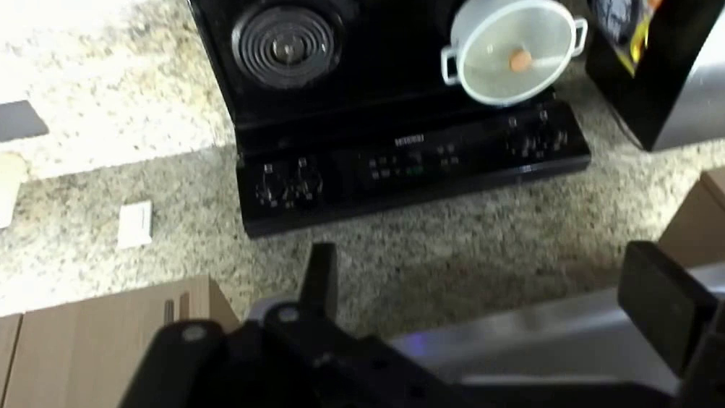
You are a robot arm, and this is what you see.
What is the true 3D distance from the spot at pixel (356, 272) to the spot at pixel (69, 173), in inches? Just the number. 30.4
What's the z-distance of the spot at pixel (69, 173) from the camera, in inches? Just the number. 52.3
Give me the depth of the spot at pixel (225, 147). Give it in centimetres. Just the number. 132.5
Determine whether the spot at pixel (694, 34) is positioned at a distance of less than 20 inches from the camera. No
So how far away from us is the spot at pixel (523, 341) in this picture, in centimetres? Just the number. 57.3
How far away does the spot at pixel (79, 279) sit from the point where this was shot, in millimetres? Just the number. 1142
